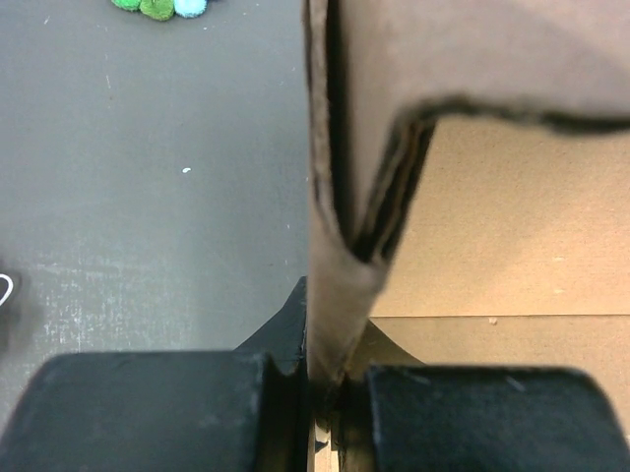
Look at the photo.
* **depth of the point at x=598, y=372:** 20.0 cm
* **camera depth of the point at x=271, y=205:** 20.5 cm
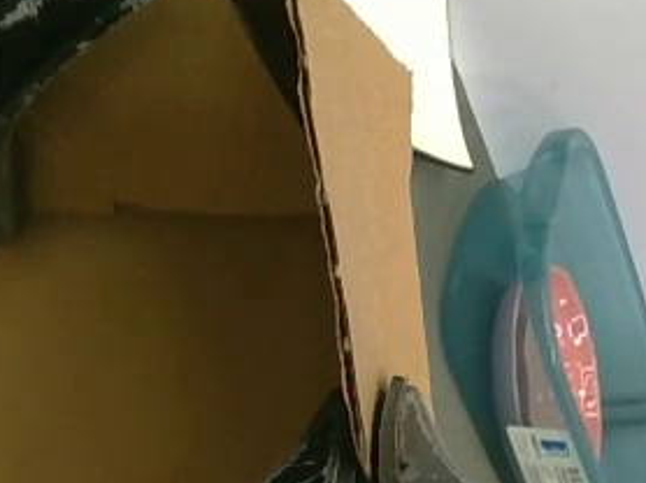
* **depth of the point at x=198, y=138:** 16.2 cm
* **camera depth of the point at x=393, y=370:** 14.3 cm
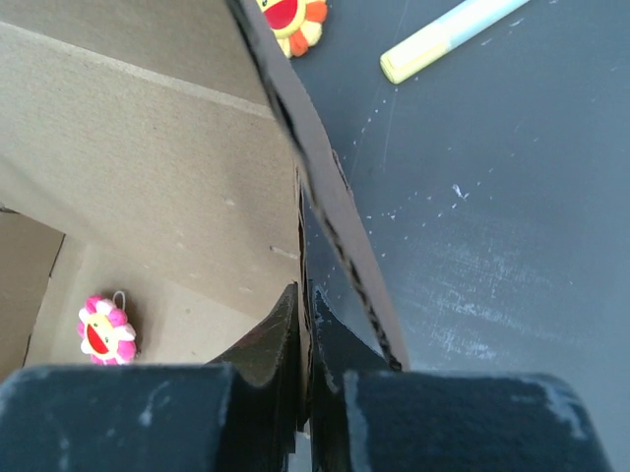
* **depth of the point at x=562, y=104:** 26.0 cm
* **camera depth of the point at x=56, y=286:** 34.7 cm
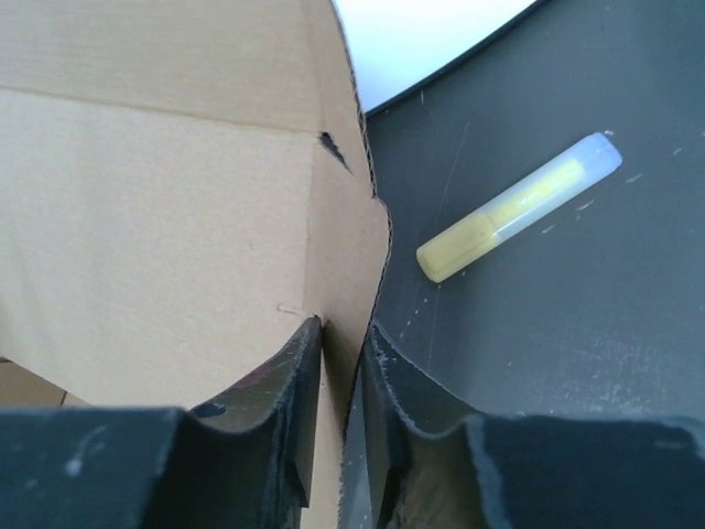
* **depth of the point at x=383, y=114:** 28.3 cm
* **camera depth of the point at x=681, y=313:** 21.4 cm
